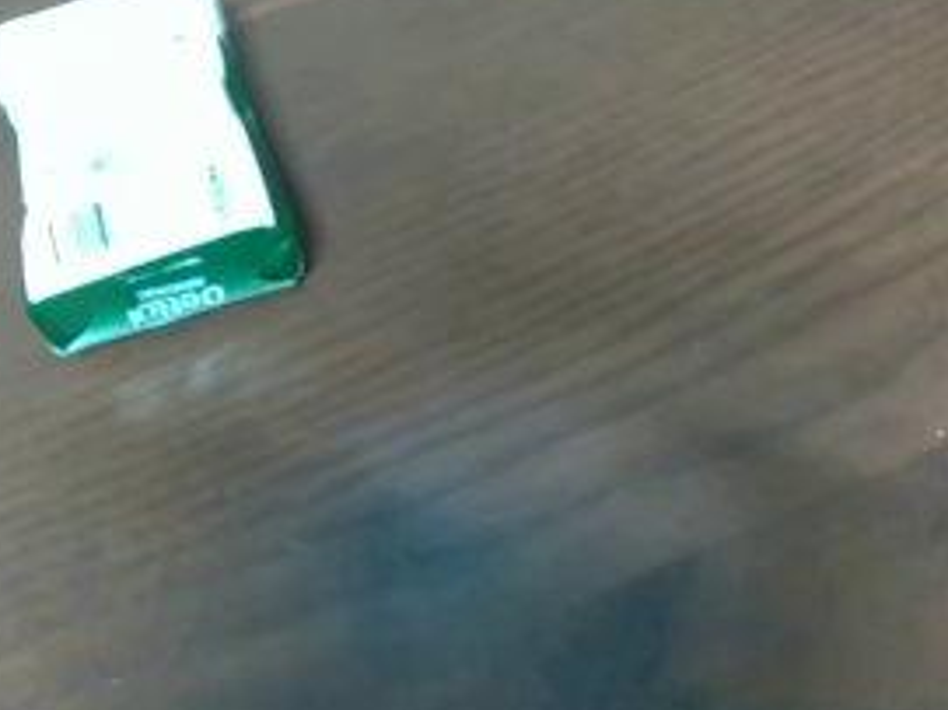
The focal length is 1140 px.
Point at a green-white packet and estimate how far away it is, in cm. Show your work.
Position in the image: (155, 229)
Endpoints: (25, 192), (252, 121)
Apparent size = √((252 - 25)² + (192 - 121)²) = 238 px
Physical size ≈ 5.1 cm
Depth = focal length × physical size / apparent size = 1140 × 5.1 / 238 = 24.4 cm
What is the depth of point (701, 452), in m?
0.22
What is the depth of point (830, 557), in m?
0.20
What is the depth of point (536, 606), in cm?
20.7
